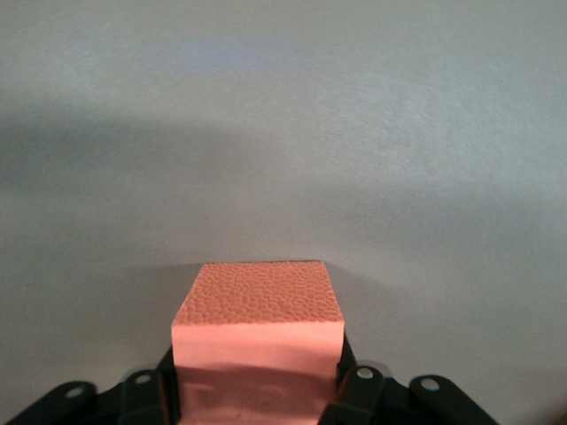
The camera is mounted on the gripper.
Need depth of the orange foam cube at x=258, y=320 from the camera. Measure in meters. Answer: ~0.116 m
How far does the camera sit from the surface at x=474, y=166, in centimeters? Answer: ~17.0 cm
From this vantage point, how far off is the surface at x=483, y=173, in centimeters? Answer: ~17.1 cm
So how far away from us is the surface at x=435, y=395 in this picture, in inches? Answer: ~3.9 in
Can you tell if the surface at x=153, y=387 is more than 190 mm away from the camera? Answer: no
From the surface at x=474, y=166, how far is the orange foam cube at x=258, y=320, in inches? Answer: ~5.1 in
